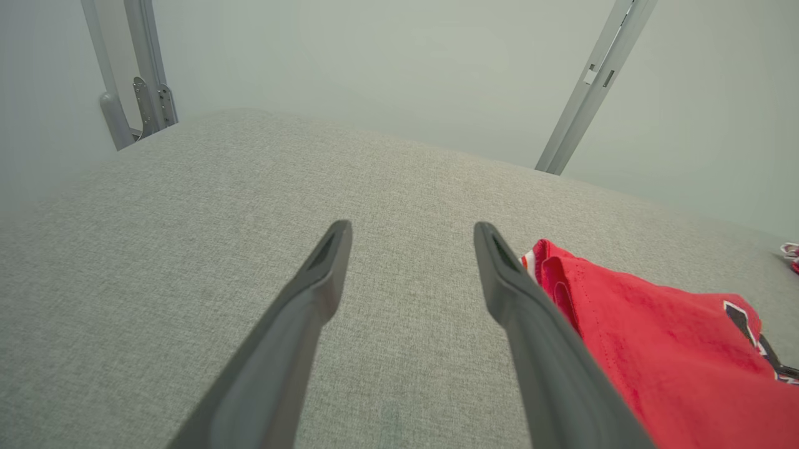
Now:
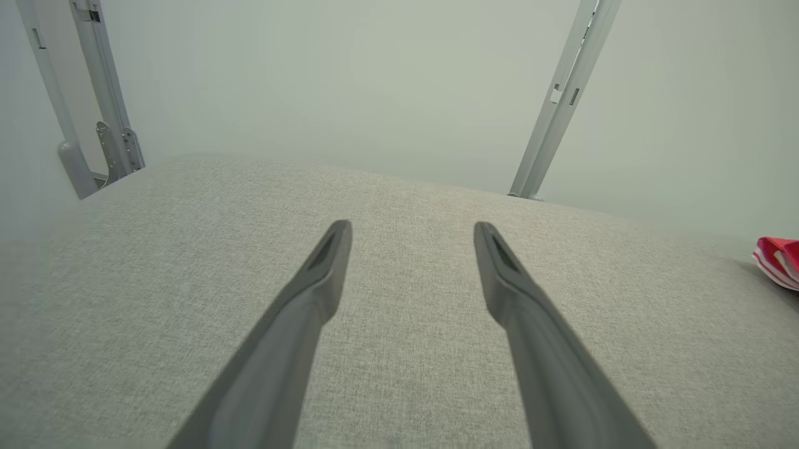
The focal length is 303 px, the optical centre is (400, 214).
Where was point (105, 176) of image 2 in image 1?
[139, 131]
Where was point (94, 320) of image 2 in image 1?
[168, 239]
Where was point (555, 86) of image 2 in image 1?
[591, 66]
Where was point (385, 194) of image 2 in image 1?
[421, 156]
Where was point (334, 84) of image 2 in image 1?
[369, 51]
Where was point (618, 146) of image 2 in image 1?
[649, 132]
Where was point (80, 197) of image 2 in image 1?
[117, 149]
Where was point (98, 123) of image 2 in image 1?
[136, 79]
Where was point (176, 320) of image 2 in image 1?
[243, 244]
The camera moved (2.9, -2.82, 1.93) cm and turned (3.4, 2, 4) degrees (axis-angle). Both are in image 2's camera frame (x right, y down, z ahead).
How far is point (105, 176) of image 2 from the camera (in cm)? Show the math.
In image 1: (139, 131)
Lens distortion: too large to triangulate
Estimated depth ≈ 79.8 cm
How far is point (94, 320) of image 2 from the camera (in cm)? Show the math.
In image 1: (168, 239)
Lens distortion: too large to triangulate
Estimated depth ≈ 19.2 cm
